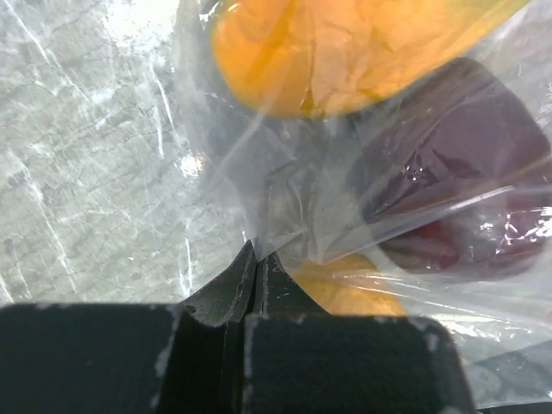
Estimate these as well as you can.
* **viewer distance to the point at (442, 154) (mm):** 158
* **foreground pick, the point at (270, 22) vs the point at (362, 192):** point at (270, 22)
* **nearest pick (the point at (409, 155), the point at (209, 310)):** point at (209, 310)
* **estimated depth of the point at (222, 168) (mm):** 168
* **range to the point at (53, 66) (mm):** 140
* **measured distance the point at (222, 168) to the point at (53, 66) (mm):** 83
